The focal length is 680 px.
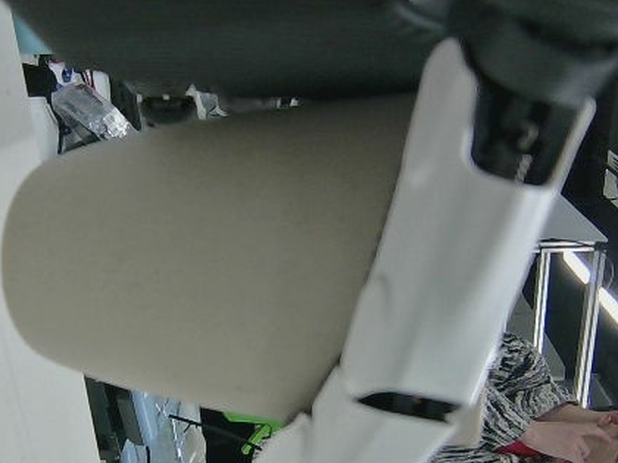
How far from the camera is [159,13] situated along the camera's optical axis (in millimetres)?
82

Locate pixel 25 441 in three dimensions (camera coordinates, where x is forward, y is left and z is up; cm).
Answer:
(47.6, 20.8, -15.4)

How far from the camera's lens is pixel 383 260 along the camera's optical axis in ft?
0.29

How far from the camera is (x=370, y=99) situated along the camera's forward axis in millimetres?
113

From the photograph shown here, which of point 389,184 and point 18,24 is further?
point 18,24

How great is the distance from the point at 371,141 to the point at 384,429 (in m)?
0.04

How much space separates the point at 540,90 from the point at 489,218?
0.01 meters

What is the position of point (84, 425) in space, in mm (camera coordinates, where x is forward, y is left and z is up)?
(588, 201, -174)

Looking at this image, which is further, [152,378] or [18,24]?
[18,24]

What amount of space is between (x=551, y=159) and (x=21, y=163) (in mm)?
481

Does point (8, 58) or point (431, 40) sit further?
point (8, 58)

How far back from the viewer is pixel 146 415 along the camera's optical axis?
28.03 inches

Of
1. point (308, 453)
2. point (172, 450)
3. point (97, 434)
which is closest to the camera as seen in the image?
point (308, 453)

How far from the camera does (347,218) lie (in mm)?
106

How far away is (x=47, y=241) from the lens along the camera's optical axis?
0.13 meters

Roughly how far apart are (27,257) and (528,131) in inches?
3.91

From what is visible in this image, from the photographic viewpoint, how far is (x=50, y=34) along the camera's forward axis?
9.0cm

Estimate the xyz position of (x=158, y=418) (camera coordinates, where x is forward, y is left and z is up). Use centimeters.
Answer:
(74.7, 17.0, -21.1)

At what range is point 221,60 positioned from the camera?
0.10m

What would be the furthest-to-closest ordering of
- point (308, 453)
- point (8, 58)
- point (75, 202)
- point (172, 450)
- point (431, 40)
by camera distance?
1. point (172, 450)
2. point (8, 58)
3. point (75, 202)
4. point (308, 453)
5. point (431, 40)

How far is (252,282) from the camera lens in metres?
0.11

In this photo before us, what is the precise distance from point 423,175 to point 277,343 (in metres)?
0.04

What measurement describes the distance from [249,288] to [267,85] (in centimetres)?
3.2
